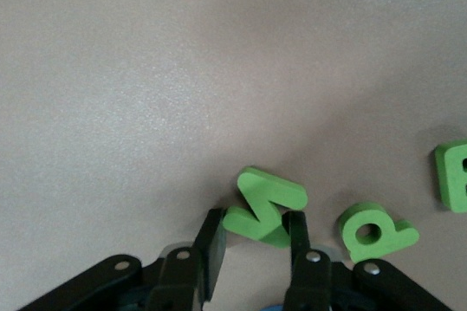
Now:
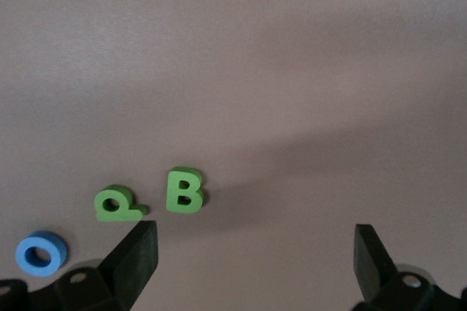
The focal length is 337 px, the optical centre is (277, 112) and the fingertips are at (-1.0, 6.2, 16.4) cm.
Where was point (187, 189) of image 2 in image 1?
out of view
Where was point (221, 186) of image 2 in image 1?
out of view
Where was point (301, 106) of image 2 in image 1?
out of view
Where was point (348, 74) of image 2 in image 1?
out of view
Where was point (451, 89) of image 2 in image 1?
out of view
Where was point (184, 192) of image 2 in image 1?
out of view
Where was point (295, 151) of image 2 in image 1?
out of view
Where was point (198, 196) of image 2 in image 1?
out of view
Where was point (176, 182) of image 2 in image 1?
[457, 164]
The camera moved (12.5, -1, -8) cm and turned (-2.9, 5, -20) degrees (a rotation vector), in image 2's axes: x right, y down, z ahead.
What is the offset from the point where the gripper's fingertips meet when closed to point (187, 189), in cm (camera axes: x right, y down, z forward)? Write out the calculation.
Same point in image 1: out of view, so can't triangulate
Depth ≈ 23.3 cm
Right of the camera = (x - centre x) × depth / focal length = (187 - 277) × 23.3 / 337 = -6.2 cm
Down from the camera = (y - centre y) × depth / focal length = (189 - 112) × 23.3 / 337 = 5.3 cm
Offset = (right, down, depth) - fingertips = (-6.2, 5.3, 23.3) - (-1.0, 6.2, 16.4) = (-5.2, -0.9, 6.9) cm
If I closed now, would that point be between the fingertips? no
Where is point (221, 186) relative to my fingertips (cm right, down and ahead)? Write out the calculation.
Same point in image 1: out of view, so can't triangulate
Depth ≈ 24.3 cm
Right of the camera = (x - centre x) × depth / focal length = (221 - 277) × 24.3 / 337 = -4.0 cm
Down from the camera = (y - centre y) × depth / focal length = (186 - 112) × 24.3 / 337 = 5.3 cm
Offset = (right, down, depth) - fingertips = (-4.0, 5.3, 24.3) - (-1.0, 6.2, 16.4) = (-3.0, -0.9, 7.9) cm
If I closed now, would that point be between the fingertips? no
